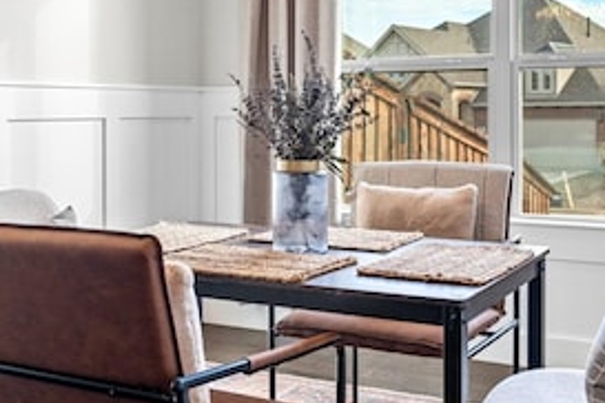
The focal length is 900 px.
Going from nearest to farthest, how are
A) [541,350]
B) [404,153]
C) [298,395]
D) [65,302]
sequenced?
[65,302]
[541,350]
[298,395]
[404,153]

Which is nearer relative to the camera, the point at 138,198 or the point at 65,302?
the point at 65,302

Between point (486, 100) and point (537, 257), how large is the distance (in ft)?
5.51

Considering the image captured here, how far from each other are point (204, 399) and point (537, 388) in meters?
0.81

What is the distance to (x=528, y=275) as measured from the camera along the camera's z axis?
2.19 m

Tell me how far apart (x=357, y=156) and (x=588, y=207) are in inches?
40.3

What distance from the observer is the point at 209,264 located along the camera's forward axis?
7.15 ft

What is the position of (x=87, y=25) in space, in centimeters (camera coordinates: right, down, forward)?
(-89, -73, 368)

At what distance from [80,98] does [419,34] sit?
4.88ft

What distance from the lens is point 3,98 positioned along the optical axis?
10.8 ft

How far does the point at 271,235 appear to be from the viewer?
2.61 meters

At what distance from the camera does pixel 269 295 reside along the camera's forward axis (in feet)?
6.63

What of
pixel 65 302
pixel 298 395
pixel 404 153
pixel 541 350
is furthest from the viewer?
pixel 404 153

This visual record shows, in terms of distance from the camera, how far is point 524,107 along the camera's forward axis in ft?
12.3

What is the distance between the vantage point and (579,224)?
142 inches

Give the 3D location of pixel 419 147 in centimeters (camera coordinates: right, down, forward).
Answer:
(52, -24, 396)

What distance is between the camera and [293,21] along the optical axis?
398cm

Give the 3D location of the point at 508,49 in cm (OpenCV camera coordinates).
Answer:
(86, -64, 372)

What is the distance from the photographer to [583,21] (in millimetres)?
3590

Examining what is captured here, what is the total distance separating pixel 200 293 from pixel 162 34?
2314 millimetres

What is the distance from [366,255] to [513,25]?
179 centimetres

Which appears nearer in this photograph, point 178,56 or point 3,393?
point 3,393
